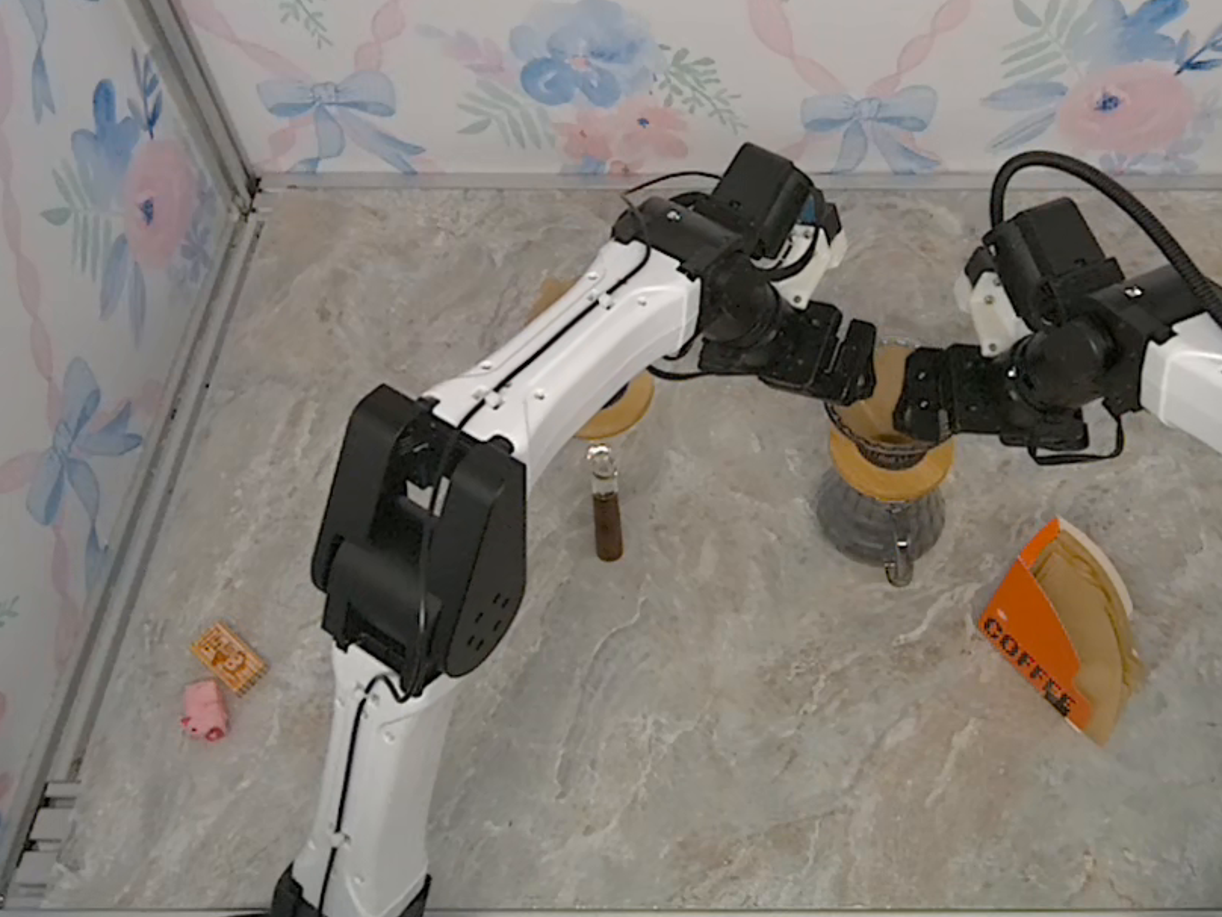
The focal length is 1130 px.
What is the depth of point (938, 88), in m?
1.21
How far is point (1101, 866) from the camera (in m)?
0.81
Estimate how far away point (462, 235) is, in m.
1.20
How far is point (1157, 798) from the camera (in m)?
0.84
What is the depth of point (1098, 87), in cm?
120.3
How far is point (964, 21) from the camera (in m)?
1.14
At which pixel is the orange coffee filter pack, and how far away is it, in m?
(1065, 622), 0.865 m
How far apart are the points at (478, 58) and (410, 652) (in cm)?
74.8
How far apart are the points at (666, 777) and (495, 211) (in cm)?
62.5
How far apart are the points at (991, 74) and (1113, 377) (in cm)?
60.4
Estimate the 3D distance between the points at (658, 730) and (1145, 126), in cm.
82.6
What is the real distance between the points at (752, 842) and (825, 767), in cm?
7.7
